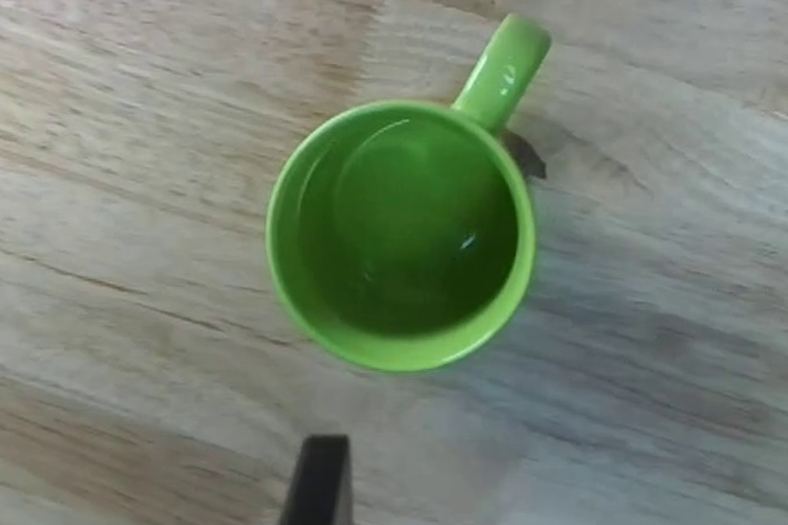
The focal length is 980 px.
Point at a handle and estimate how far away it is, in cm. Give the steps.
Pixel: (516, 50)
Endpoints: (475, 119), (532, 21)
Span in the image = √((532 − 475)² + (119 − 21)²) = 113 px
Real span ≈ 3.7 cm
Distance = focal length × real span ÷ span in the image = 980 × 3.7 ÷ 113 = 32.1 cm
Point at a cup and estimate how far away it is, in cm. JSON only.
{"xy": [404, 223], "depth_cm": 39.9}
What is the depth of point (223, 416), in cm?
43.1
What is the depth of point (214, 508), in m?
0.443
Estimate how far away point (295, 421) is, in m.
0.429
